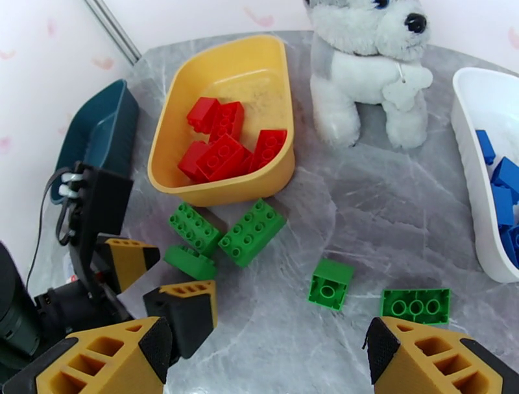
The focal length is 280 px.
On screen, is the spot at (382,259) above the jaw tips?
Yes
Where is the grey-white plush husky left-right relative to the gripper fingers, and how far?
Right: 3.3 inches
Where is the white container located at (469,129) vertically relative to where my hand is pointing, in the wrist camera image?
Up: 2.1 inches
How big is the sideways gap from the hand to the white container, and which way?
Right: 7.4 inches
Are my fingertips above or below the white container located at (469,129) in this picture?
Below
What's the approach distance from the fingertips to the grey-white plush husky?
7.2 inches
